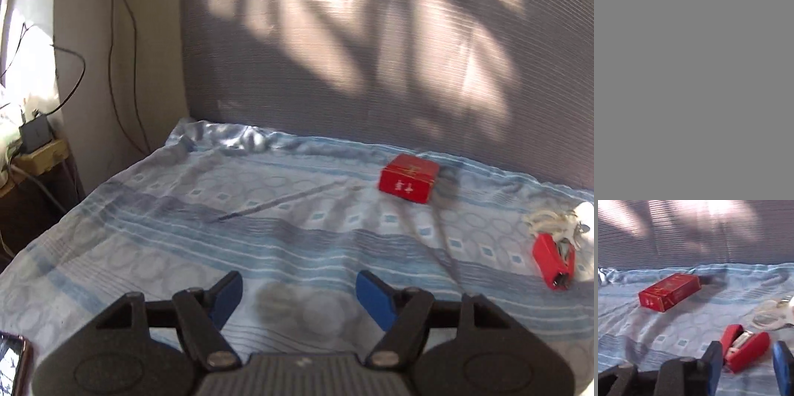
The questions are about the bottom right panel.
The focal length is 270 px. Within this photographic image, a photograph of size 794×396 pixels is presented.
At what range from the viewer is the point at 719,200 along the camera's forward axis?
1.350 feet

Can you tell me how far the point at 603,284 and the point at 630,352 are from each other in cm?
29.1

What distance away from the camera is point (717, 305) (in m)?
0.400

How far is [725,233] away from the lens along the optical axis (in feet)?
1.436

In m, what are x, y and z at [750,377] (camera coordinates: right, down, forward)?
(0.051, 0.078, 0.260)

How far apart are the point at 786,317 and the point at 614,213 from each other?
15.13 inches

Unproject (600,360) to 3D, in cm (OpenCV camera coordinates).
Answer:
(-12.8, 8.2, 34.2)

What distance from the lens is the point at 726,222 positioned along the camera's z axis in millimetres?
427

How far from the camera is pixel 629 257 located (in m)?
0.556

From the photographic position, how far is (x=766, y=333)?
0.286m

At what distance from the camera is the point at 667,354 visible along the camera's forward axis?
12.81 inches

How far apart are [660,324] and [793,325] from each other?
17.9 cm

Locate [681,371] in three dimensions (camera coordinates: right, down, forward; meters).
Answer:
(-0.005, 0.024, 0.090)

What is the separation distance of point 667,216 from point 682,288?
0.442 feet

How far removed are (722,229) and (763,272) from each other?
0.316 ft

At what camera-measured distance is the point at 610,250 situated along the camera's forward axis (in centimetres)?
56.6

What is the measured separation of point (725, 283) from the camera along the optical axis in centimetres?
45.1
